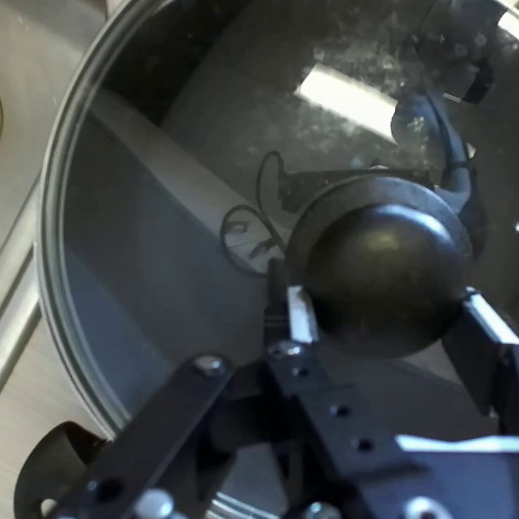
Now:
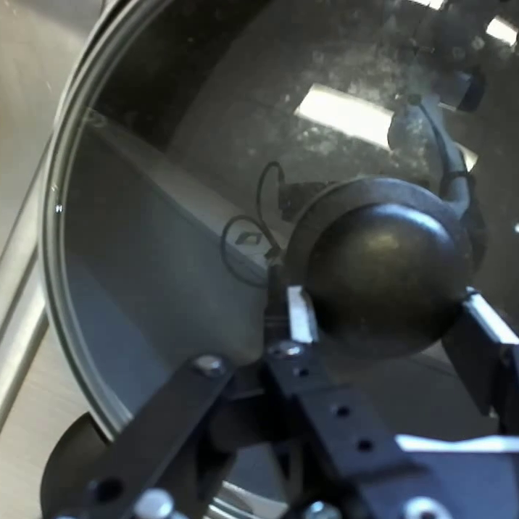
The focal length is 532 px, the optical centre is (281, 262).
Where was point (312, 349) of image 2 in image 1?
on the gripper
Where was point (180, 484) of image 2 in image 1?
on the gripper
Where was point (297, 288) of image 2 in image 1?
moved
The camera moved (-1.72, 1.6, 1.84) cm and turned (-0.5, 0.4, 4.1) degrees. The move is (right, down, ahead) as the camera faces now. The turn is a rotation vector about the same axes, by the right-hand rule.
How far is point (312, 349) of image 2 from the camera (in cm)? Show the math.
In image 1: it moves with the camera, so can't triangulate
Estimated depth ~ 12.7 cm
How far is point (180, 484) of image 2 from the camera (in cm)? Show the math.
In image 1: it moves with the camera, so can't triangulate
Estimated depth ~ 9.1 cm
